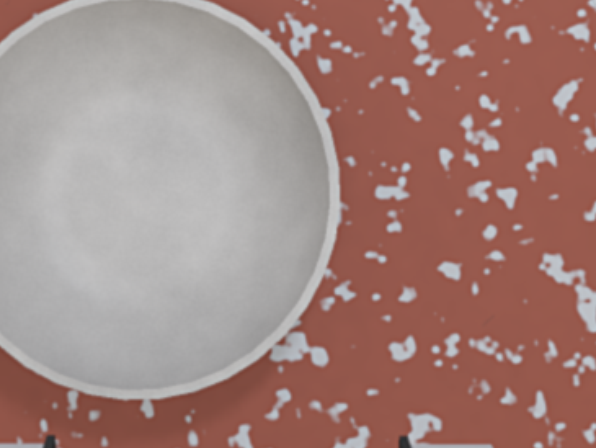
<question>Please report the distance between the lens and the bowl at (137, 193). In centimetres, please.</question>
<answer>Maybe 34.2 centimetres.</answer>
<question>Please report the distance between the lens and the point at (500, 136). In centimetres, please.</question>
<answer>Maybe 34.5 centimetres.</answer>
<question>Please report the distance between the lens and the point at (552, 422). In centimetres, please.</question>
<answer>Maybe 34.6 centimetres.</answer>
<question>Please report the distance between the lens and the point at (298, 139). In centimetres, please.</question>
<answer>Maybe 32.5 centimetres.</answer>
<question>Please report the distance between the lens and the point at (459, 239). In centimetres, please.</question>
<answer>Maybe 34.5 centimetres.</answer>
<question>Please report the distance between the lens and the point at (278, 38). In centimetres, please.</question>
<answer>Maybe 34.5 centimetres.</answer>
